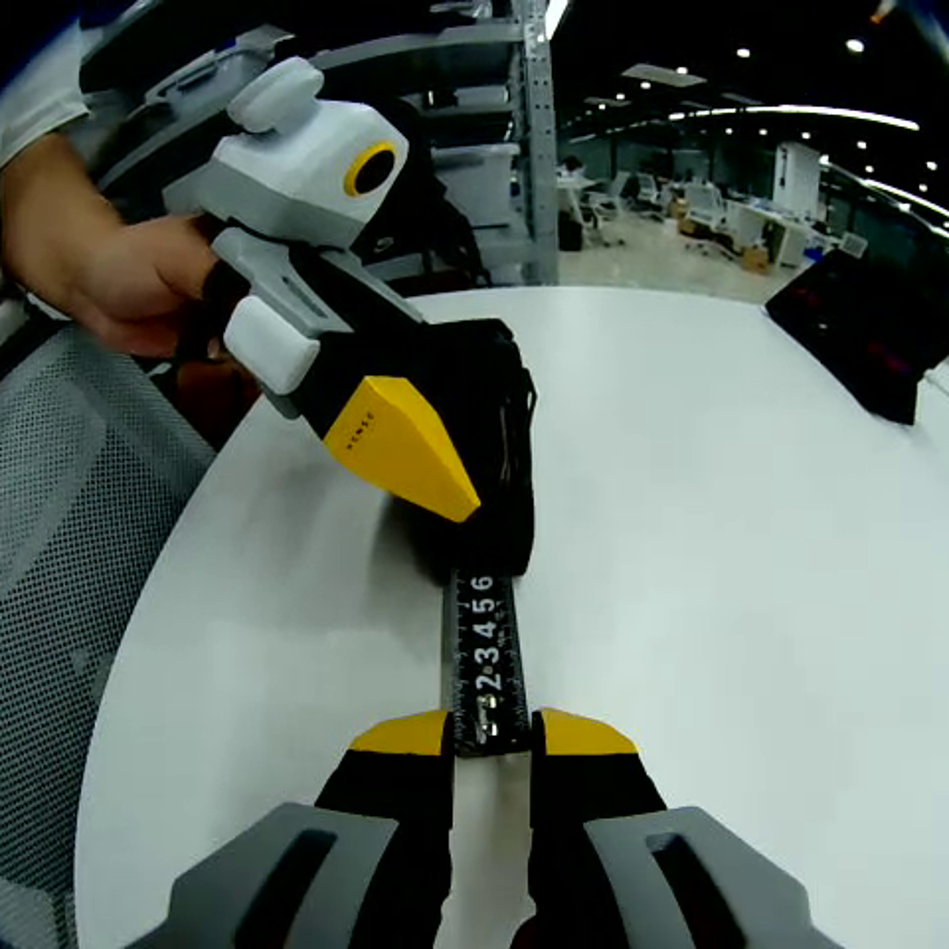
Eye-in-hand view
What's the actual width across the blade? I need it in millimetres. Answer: About 22 mm across.
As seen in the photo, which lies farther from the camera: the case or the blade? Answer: The case, I'd say.
